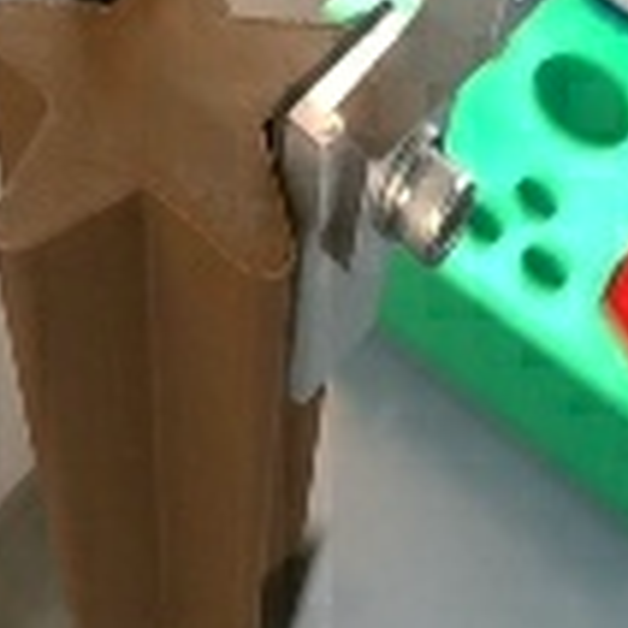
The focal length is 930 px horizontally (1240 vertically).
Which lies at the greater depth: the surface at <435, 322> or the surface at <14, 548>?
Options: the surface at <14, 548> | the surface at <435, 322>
the surface at <435, 322>
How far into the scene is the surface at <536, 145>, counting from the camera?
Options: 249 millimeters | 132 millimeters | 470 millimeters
470 millimeters
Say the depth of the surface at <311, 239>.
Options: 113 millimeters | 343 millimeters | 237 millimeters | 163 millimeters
113 millimeters
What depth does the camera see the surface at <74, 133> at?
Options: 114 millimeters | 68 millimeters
114 millimeters
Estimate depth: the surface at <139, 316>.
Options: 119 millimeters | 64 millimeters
119 millimeters
